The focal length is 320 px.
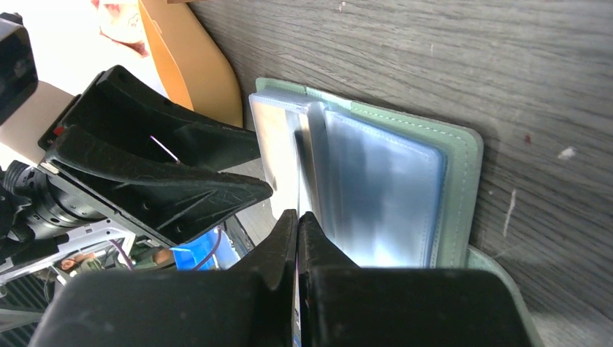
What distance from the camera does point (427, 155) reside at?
0.103 m

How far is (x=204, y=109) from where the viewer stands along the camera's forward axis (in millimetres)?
252

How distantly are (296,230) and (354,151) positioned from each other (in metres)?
0.045

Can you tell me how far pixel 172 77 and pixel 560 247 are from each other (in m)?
0.391

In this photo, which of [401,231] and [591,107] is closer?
[591,107]

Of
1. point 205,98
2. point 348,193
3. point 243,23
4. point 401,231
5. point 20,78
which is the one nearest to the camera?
point 401,231

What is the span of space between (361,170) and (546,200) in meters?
0.068

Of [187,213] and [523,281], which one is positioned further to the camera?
[187,213]

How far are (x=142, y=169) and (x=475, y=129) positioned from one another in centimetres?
16.9

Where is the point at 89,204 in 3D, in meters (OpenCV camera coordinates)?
(-0.132, 0.019, 0.190)

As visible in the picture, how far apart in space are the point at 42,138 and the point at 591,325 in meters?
0.250

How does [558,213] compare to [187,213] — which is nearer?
[558,213]

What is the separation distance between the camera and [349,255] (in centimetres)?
17.4

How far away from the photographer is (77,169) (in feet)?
0.533

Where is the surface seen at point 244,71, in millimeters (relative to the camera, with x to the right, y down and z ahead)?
(-48, -79, 247)

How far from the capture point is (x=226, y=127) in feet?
0.747

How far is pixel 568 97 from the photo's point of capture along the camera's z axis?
7.2cm

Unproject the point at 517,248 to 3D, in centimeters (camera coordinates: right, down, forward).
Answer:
(6.3, 2.2, 9.4)

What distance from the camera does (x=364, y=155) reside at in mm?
132

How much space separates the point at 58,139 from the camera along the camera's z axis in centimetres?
16.2

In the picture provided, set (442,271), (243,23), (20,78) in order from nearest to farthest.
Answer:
(442,271), (20,78), (243,23)

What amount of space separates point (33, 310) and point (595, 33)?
1.247 meters

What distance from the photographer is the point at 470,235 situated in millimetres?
108
